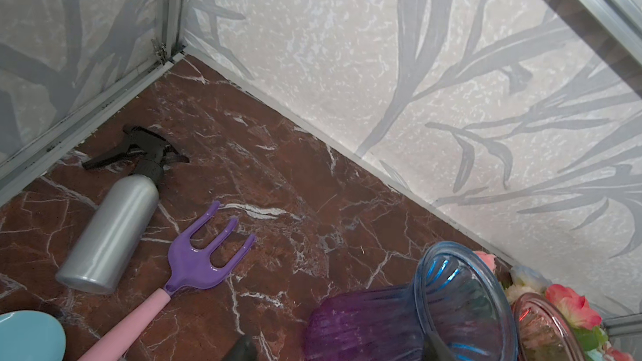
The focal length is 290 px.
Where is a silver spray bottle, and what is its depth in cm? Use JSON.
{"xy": [93, 268], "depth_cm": 26.9}
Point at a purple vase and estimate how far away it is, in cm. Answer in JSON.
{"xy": [364, 332], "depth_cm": 27.5}
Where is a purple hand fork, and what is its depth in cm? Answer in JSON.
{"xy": [192, 270], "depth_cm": 33.6}
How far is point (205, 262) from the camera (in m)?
0.348
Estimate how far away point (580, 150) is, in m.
0.493
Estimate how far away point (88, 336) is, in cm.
27.5
